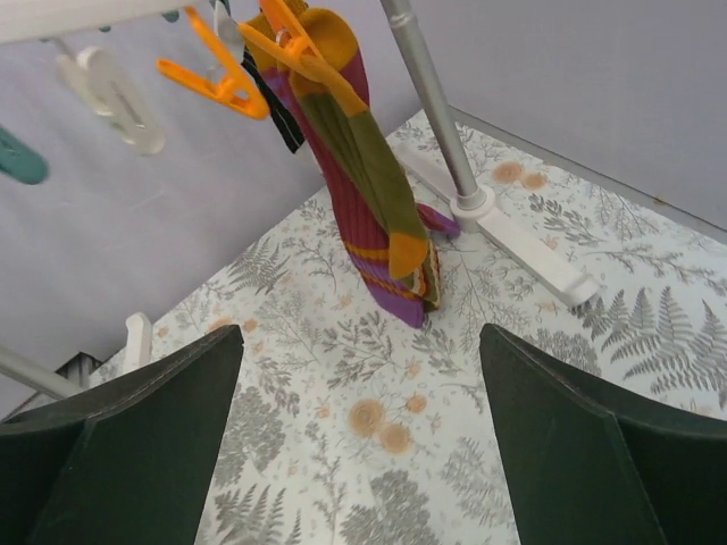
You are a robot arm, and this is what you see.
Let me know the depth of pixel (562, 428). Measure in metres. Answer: 0.087
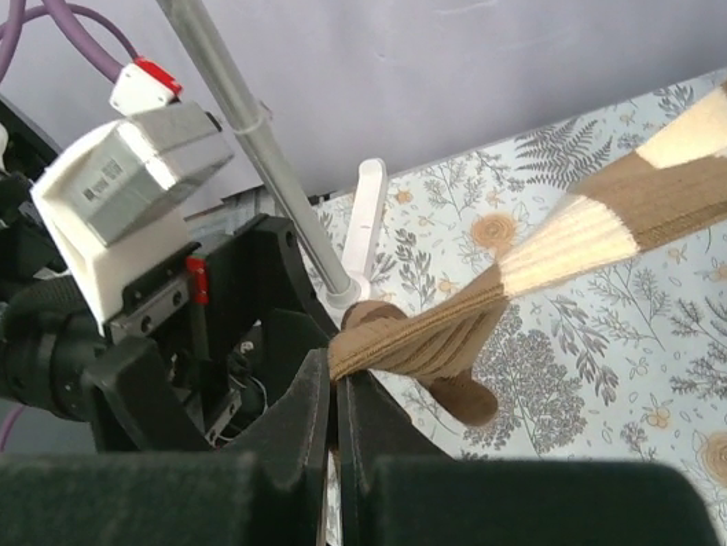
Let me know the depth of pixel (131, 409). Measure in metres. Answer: 0.147
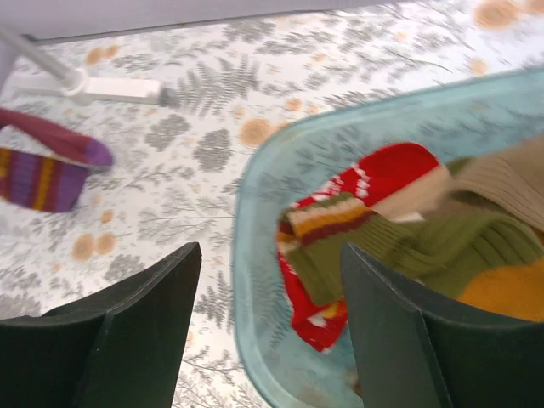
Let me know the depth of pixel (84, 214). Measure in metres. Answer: 0.480
